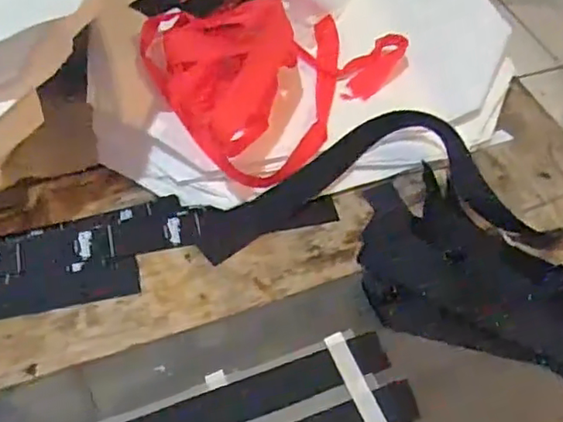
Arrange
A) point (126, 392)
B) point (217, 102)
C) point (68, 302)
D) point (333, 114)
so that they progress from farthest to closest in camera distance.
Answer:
point (333, 114), point (217, 102), point (68, 302), point (126, 392)

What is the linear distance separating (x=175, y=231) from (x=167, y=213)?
17 millimetres

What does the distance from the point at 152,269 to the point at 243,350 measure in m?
0.087

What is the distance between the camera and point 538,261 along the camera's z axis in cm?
42.2

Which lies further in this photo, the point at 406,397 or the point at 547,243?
the point at 547,243

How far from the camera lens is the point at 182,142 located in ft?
1.457

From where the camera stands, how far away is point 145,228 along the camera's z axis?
0.437m

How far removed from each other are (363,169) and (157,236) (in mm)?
166

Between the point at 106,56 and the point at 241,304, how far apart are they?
229 mm

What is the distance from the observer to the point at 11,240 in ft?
1.369

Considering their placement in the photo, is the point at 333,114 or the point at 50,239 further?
the point at 333,114

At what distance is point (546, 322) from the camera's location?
403 mm

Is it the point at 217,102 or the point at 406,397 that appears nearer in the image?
the point at 406,397

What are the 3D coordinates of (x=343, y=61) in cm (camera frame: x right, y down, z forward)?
(5.2, -12.6, 51.8)

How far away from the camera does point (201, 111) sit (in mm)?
441

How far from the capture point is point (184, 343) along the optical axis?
1.266 feet

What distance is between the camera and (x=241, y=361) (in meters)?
0.383

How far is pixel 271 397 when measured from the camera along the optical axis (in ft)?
1.231

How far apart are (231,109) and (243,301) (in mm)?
141

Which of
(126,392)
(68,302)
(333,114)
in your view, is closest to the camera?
(126,392)

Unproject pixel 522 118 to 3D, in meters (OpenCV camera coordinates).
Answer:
(0.197, -0.075, 0.506)

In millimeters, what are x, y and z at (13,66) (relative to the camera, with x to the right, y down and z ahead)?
(-153, -82, 343)
